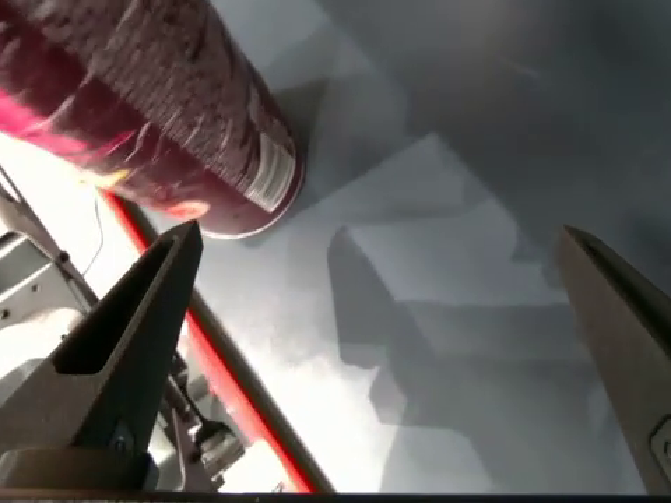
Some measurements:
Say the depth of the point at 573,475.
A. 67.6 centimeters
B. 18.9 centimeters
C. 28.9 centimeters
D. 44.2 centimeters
B
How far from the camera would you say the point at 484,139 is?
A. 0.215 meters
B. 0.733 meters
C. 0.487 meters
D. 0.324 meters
A
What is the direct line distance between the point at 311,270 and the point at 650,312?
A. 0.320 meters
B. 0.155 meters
B
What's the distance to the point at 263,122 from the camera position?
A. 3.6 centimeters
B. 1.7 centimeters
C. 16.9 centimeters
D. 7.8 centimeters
C
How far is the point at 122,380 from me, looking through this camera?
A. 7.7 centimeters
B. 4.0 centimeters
A
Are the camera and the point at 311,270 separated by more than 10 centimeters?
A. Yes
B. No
A
